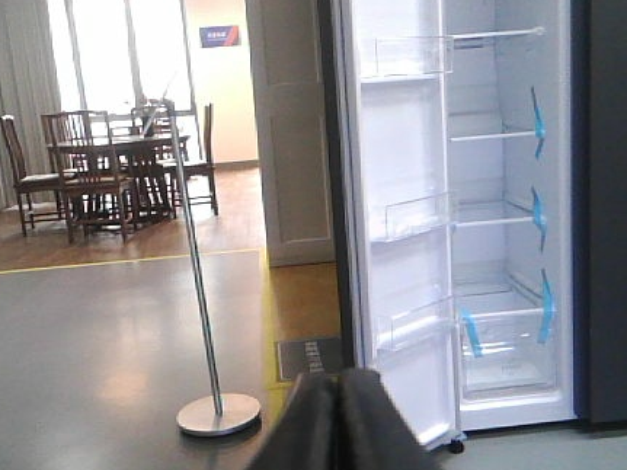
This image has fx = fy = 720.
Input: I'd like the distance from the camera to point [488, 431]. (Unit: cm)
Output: 213.9 cm.
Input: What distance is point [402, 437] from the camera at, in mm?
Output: 91 mm.
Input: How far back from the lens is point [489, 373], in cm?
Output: 212.5 cm.
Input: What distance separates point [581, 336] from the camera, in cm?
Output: 205.1 cm.
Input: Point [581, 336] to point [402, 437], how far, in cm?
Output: 211.8 cm.
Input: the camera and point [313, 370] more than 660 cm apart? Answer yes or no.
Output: No.
